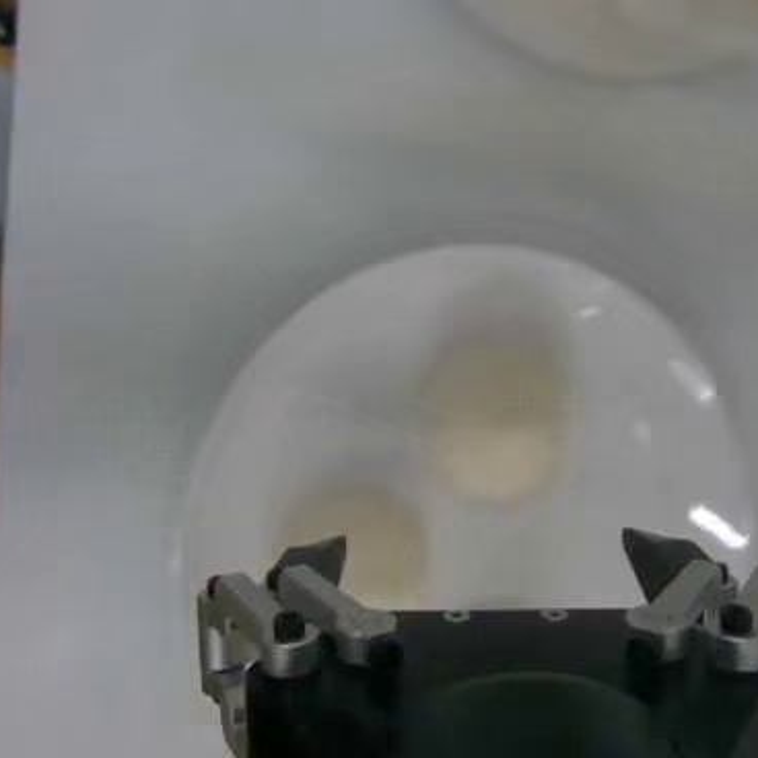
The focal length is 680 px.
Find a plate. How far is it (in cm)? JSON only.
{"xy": [660, 435], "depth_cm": 39.8}
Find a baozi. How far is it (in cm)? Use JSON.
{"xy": [495, 415], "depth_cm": 36.9}
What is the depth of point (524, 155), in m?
0.374
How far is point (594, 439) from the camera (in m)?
0.387
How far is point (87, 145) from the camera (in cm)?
31.1
